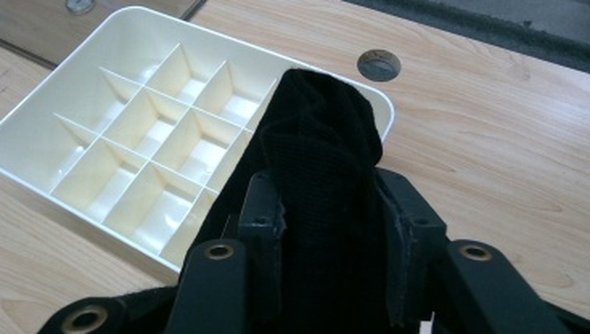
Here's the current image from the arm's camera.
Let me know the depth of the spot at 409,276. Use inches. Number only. 3.0
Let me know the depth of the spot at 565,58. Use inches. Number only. 44.0
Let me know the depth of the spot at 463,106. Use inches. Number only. 14.6
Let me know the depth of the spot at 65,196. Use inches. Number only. 12.0
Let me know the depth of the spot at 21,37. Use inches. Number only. 17.5
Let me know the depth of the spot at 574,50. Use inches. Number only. 44.5
